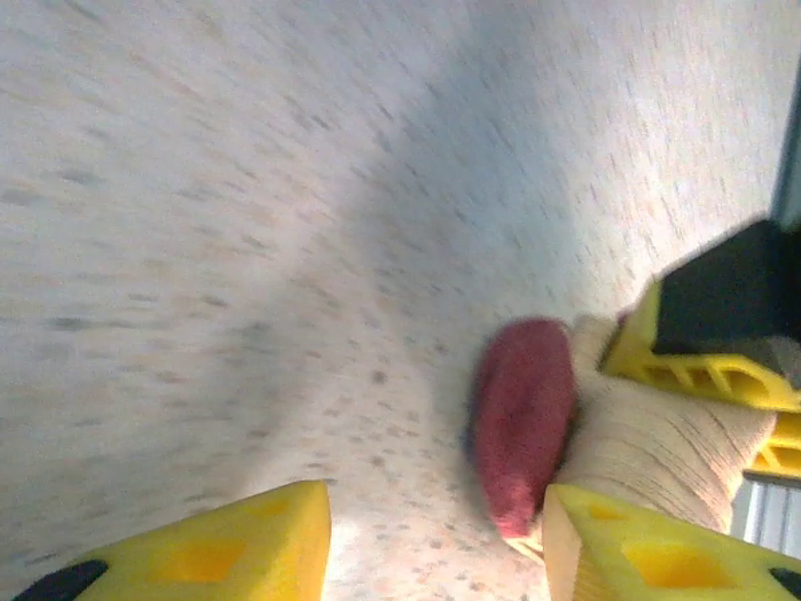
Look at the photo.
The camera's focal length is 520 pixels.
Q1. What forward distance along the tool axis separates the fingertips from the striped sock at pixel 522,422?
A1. 5.3 centimetres

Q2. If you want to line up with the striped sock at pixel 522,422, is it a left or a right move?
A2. right

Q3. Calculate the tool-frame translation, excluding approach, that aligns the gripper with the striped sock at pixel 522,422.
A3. right by 2.5 centimetres / down by 2.1 centimetres

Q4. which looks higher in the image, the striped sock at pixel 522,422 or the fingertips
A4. the striped sock at pixel 522,422

